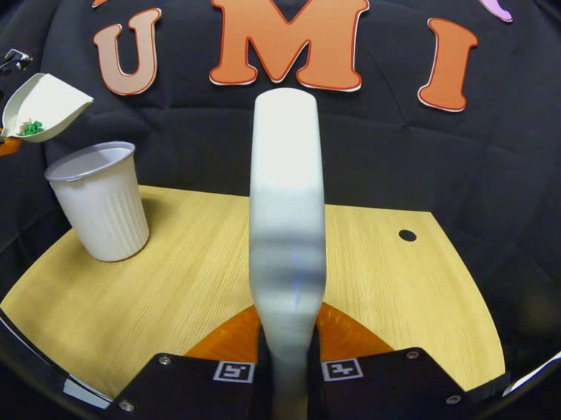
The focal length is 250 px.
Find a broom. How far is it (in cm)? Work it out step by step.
Pixel: (286, 202)
Opposite edges: (249, 272), (326, 272)
Span in pixels = 326 - 249 = 77 px
True span: about 3.4 cm
Distance from the camera = focal length * true span / span in pixels = 250 * 3.4 / 77 = 11.0 cm
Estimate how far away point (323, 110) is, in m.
0.435
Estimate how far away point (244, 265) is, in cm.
39.0
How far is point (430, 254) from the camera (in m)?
0.409
